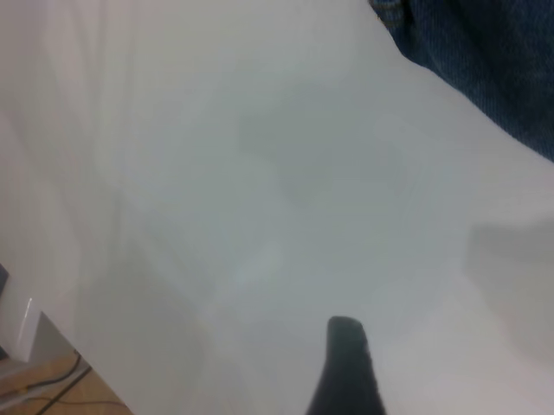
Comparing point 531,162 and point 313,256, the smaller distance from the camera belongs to point 531,162.
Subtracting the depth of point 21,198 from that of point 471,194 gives -18.3 cm.
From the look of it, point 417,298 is 23.3 cm from the camera.
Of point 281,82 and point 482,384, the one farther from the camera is point 281,82.
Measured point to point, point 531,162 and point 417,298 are 7.4 cm apart.
